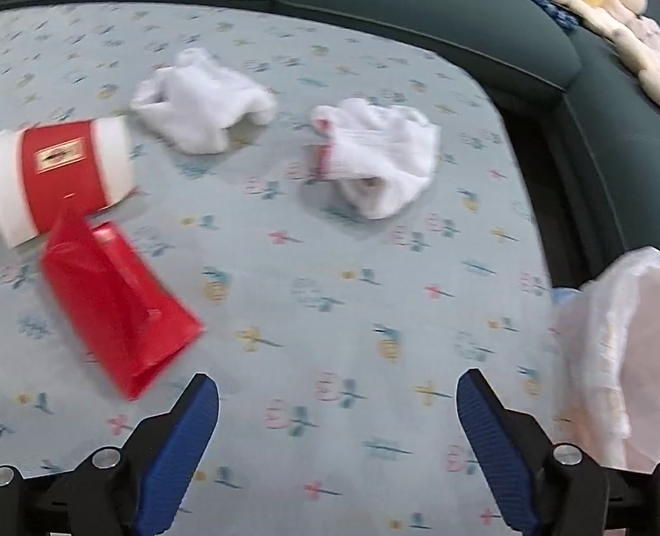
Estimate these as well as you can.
> Let me know the depth of the surface at column 324, row 115. (Unit: centimeters) No need to be exact. Just the number.
27
> When you look at this photo, can you tell me which of the two, the cup at pixel column 63, row 179 or the flattened packet at pixel column 118, row 311, is positioned farther away from the camera that took it?
cup
> How far apart are the flattened packet at pixel column 118, row 311 and the tabletop at pixel column 333, row 314 in real space, point to point? (Unit: centimeters) No need to be exact. Just the number.
11
> Give me the depth of the tabletop at pixel column 333, row 314. (Unit: centimeters) No need to be exact. Just the number.
21
> Judge whether the surface at column 249, row 533 lies more than 10 centimeters away from the camera.
Yes.
> Give the depth of the surface at column 387, row 393 relative to the camera. (Unit: centimeters) No need to be exact. Just the number.
20
> Please report how much more distance separates the camera from the surface at column 381, row 13 than from the surface at column 286, row 52. (Unit: centimeters) No need to be exact. Just the number.
33
